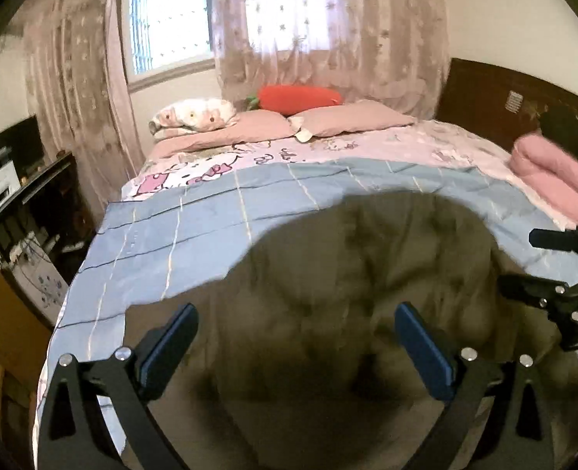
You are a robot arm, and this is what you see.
Question: How much distance separates the camera from the sheet located at column 179, row 236?
Answer: 46.6 centimeters.

Question: How much distance separates the camera from point column 460, row 115?
Answer: 123.2 centimeters.

Question: How much distance separates the camera from point column 487, row 220?
Answer: 41.7 centimeters.

Question: How much distance separates the camera from point column 109, row 293?
Answer: 34.8 centimeters.

Question: How much distance separates the camera from point column 312, row 82?
Answer: 120.1 centimeters.

Question: How much distance separates the camera from point column 310, row 122?
Answer: 98.7 centimeters.

Question: Which of the two, point column 320, row 144 or point column 476, row 135, is further from the camera?
Answer: Point column 476, row 135.

Question: how far between the sheet located at column 179, row 236 and point column 109, row 293
Answer: 19.5 centimeters.

